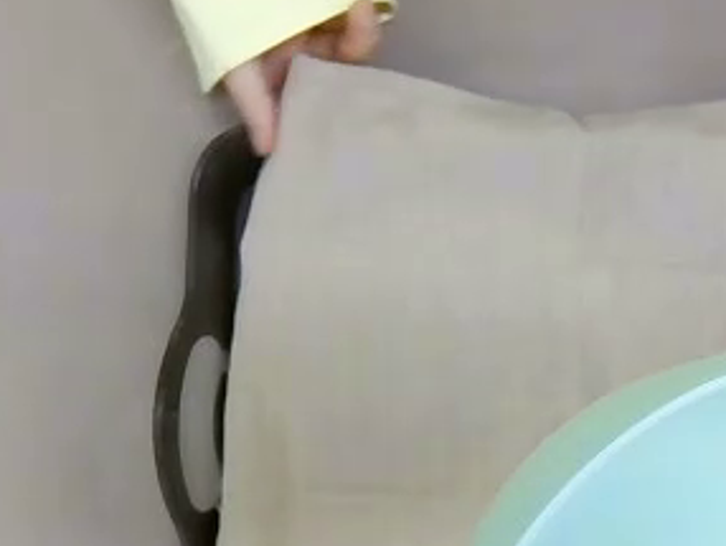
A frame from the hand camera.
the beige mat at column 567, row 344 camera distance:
448 mm
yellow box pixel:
not in this picture
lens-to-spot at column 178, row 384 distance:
420 mm
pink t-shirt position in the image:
no pink t-shirt in view
